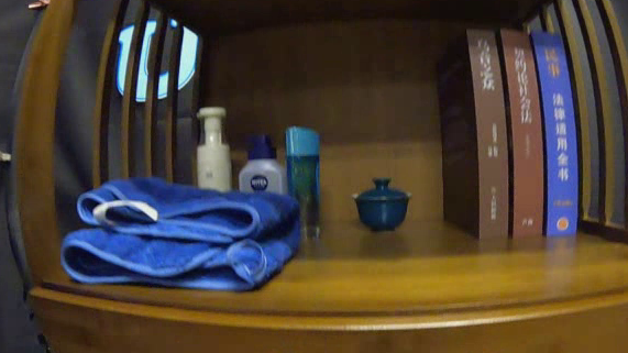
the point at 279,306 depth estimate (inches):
7.6
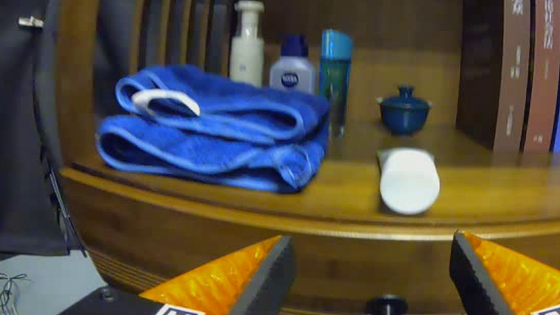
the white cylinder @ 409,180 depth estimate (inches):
7.3
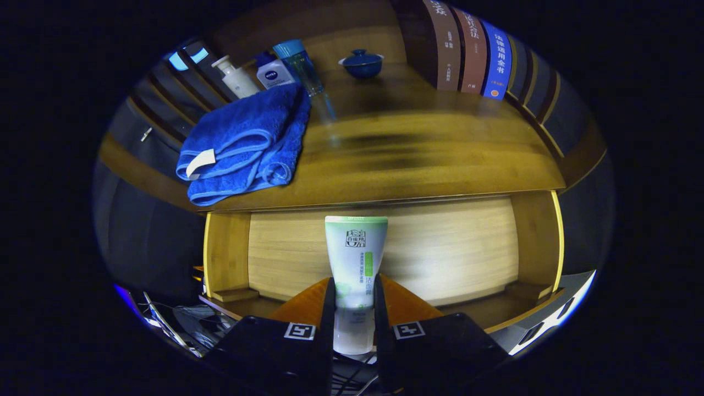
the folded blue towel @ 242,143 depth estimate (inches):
6.1
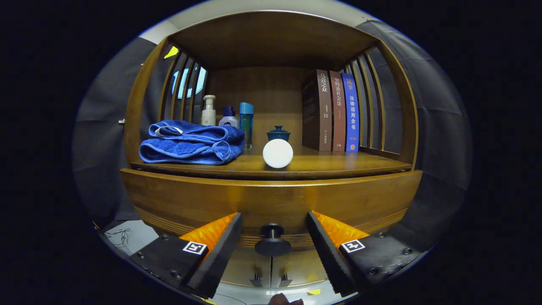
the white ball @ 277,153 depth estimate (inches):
6.3
